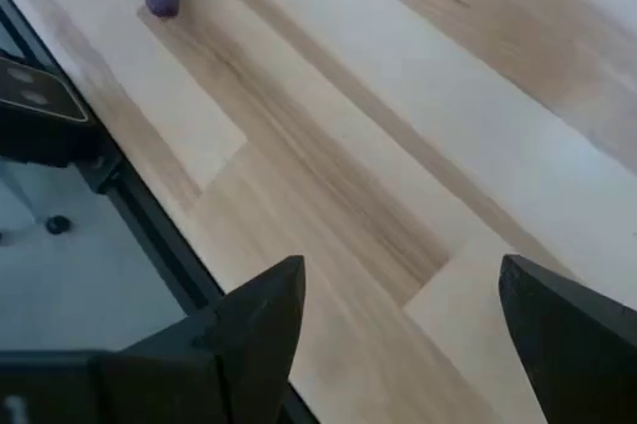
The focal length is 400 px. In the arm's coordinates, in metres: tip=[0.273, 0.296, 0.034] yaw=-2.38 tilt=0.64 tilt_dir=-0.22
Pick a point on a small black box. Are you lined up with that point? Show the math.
Small black box: pixel (32, 126)
Where the gripper would land, going straight down: (441, 269)
Offset right in the image ≈ -0.173 m
Offset up in the image ≈ 0.063 m
Image right, in the arm's axes = (cos(yaw), sin(yaw)) = (cos(-2.38), sin(-2.38)) = (-0.724, -0.690)
Image up, in the arm's axes = (-sin(yaw), cos(yaw)) = (0.690, -0.724)
Move = offset right × image right + offset up × image up = -0.173 × (-0.724, -0.690) + 0.063 × (0.690, -0.724) = (0.169, 0.074) m
Target = tip + move = (0.273, 0.296) + (0.169, 0.074) = (0.442, 0.370) m
Distance to move = √(0.169² + 0.074²) = 0.184 m
Lined up (within 0.02 m)? 0.184 ≥ 0.02, so no
